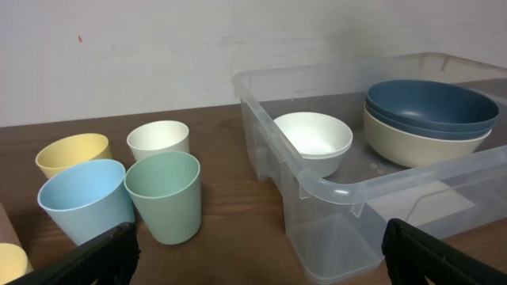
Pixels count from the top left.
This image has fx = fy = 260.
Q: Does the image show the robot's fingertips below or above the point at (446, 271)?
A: Above.
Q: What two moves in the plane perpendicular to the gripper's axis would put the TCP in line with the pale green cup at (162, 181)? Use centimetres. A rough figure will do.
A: Left 11 cm, then down 11 cm.
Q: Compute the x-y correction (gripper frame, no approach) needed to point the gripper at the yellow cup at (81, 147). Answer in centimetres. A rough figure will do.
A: Left 23 cm, then down 8 cm.
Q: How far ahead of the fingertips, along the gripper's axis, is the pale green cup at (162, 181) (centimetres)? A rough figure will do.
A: ~19 cm.
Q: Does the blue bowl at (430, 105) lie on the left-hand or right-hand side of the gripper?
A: Right.
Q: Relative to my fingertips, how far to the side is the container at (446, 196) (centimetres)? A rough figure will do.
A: Right 16 cm.
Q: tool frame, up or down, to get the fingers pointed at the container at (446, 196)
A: Down.
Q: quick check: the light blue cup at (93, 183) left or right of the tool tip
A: Left.
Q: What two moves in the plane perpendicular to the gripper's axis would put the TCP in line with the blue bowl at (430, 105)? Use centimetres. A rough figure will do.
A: Right 29 cm, then down 6 cm.
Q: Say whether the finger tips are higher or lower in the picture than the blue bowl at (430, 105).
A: Lower.
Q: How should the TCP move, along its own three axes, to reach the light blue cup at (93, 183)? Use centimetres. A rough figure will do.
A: Left 18 cm, then down 10 cm, then forward 17 cm.
